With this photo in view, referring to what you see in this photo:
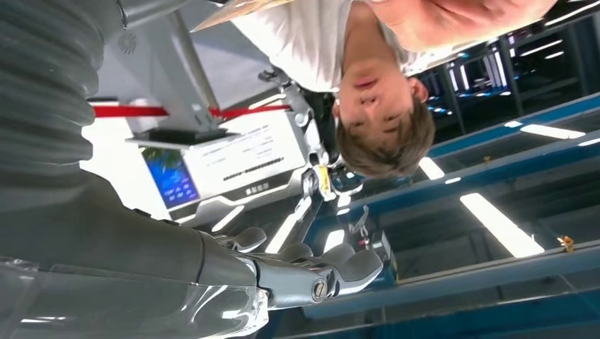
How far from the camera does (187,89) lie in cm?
134.9

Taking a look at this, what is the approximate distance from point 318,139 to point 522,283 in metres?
1.684

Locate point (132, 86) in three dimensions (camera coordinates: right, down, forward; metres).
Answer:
(-0.708, -0.371, 1.290)

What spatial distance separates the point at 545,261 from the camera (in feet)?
6.331

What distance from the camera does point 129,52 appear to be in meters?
1.245

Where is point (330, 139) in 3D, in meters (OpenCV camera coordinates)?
(0.203, -0.217, 1.948)

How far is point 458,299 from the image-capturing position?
2131 millimetres

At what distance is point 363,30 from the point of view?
1.829ft

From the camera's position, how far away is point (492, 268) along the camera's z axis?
202.0 centimetres

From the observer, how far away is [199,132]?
4.448 ft

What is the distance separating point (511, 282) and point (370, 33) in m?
2.223

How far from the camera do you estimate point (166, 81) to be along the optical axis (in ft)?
4.166

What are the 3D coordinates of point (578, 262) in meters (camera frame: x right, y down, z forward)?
(1.748, 0.558, 1.888)

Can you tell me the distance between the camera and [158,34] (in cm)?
132.6

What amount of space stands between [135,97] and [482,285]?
2.375 meters
